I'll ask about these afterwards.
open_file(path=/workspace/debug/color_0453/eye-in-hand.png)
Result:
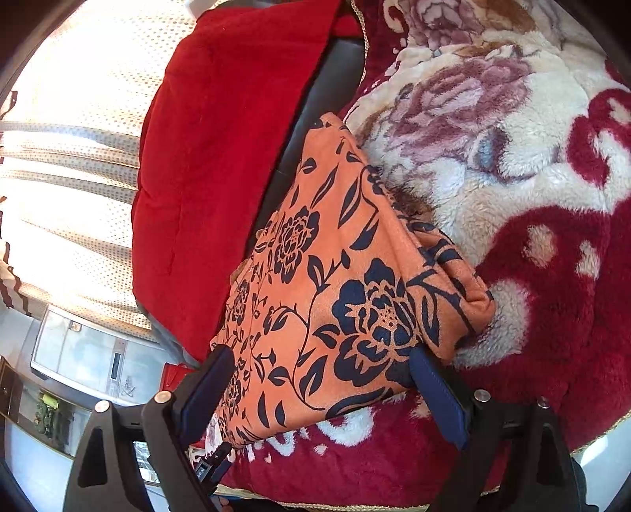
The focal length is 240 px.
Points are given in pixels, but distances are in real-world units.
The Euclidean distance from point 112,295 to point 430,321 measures 161.6 cm.
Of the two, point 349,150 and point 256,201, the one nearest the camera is point 349,150.
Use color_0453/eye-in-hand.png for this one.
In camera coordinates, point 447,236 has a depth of 10.6 cm.
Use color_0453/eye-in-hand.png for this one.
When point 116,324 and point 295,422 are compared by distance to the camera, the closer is point 295,422.
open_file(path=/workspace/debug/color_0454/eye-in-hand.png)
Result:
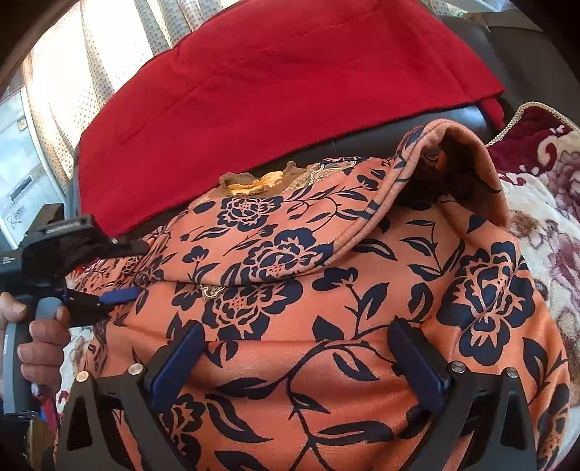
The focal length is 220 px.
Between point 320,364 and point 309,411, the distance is 2.5 cm.
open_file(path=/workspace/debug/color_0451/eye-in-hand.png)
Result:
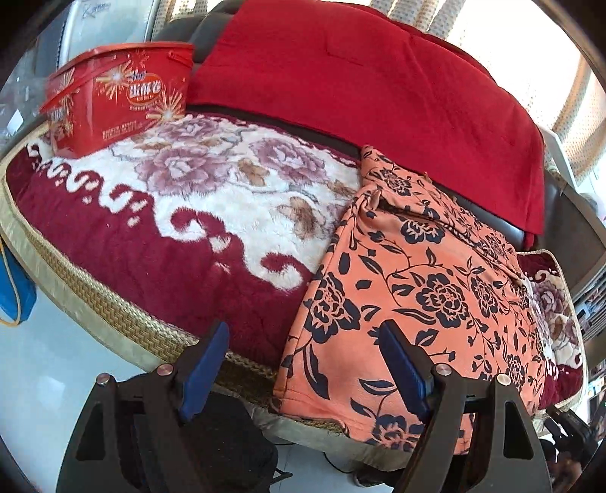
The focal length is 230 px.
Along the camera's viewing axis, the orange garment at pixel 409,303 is 23.2 cm out.
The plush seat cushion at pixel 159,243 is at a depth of 19.2 cm.
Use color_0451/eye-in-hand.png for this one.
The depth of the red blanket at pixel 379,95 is 48.2 cm.
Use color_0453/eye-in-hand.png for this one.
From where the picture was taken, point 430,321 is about 9.1 cm away.
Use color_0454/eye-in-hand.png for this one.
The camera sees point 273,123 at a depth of 36.5 cm.
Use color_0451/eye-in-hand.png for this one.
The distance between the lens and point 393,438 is 13.9 cm.
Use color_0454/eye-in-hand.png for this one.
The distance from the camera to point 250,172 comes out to 40.7 cm.
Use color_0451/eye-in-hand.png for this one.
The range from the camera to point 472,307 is 24.0 cm.
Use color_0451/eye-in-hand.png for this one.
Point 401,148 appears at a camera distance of 52.2 cm.
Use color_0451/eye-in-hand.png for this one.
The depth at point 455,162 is 51.6 cm.
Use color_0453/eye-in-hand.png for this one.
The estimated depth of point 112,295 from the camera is 106.5 cm.
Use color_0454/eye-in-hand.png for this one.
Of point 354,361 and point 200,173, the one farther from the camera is point 200,173.
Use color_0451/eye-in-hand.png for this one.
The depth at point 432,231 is 29.8 cm.
